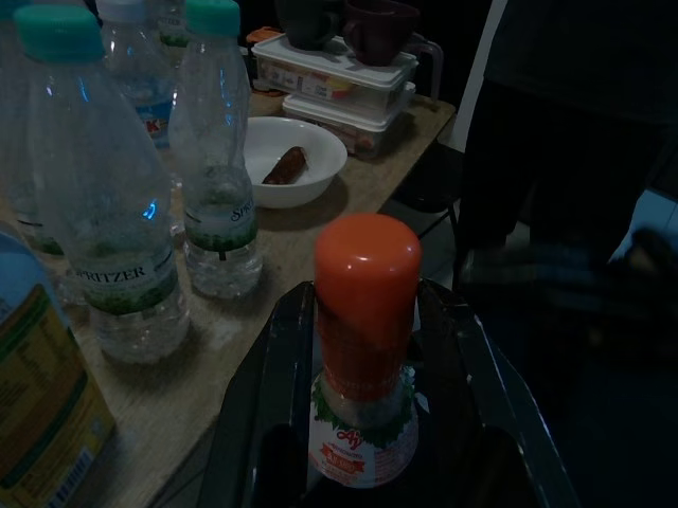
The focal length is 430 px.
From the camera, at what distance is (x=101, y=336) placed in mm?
274

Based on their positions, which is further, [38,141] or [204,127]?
[204,127]

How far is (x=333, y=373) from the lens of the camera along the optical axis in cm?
11.1

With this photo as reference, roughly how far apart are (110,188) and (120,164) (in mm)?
13

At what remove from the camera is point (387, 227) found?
0.344 ft

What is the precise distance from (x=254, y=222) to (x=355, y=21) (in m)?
0.353

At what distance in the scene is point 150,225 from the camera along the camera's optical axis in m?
0.235

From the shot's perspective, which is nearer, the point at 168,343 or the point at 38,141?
the point at 38,141

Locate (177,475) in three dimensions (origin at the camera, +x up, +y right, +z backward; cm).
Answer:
(-13.5, -10.0, -25.5)

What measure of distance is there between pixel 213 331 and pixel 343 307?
26.3 centimetres

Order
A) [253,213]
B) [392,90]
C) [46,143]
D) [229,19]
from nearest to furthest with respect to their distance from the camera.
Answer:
[46,143] → [229,19] → [253,213] → [392,90]

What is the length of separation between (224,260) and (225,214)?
43mm

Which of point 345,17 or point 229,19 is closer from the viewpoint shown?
point 229,19

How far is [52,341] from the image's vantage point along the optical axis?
18.9 cm

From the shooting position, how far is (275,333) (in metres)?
0.081

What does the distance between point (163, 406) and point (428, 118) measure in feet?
1.972

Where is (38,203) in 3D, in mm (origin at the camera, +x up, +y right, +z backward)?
(23, -141, -195)

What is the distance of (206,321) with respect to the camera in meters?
0.338

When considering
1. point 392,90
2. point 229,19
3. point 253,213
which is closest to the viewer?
point 229,19

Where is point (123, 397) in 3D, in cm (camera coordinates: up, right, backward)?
(-9.7, -14.6, -28.2)

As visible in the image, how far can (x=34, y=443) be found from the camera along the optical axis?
19.0cm

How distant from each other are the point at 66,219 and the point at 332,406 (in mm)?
161

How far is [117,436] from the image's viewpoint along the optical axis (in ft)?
0.866
